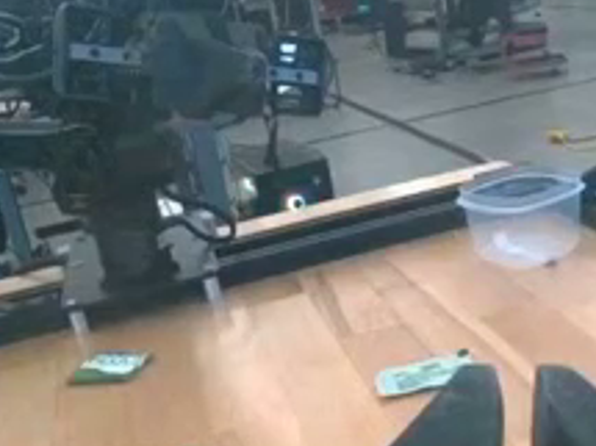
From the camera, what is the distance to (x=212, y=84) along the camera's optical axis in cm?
57.7

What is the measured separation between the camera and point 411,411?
0.507 metres

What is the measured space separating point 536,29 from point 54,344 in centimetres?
460.7

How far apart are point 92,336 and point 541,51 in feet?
15.063

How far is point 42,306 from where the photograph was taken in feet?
2.505

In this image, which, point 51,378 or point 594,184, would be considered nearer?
point 51,378

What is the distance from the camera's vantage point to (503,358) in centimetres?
54.3

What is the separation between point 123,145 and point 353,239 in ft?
0.694

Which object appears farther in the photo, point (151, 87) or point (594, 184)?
point (594, 184)

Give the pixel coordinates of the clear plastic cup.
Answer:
[519,214]

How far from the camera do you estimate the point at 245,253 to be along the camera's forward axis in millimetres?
808

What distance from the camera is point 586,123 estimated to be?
405.1 cm

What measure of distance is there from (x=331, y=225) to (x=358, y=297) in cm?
15.6

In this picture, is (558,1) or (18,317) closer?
(18,317)

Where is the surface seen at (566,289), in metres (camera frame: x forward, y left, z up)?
(0.625, -0.193, -0.047)

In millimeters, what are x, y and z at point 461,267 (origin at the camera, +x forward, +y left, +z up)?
(704, -131, -35)

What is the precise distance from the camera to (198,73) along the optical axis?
1.897ft

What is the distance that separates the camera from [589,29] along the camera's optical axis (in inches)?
193.65
